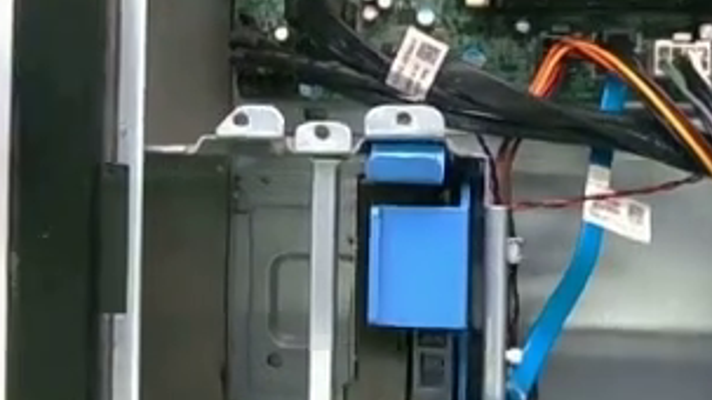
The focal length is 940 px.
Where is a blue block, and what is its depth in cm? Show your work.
Pixel: (421, 243)
Edges: (418, 208), (418, 328)
Size in pixels = 328 − 208 = 120 px
Physical size ≈ 2.6 cm
Distance from the camera = focal length × physical size ÷ size in pixels = 940 × 2.6 ÷ 120 = 20.4 cm
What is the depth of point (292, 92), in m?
0.349
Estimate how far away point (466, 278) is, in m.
0.202
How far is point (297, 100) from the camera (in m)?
0.352
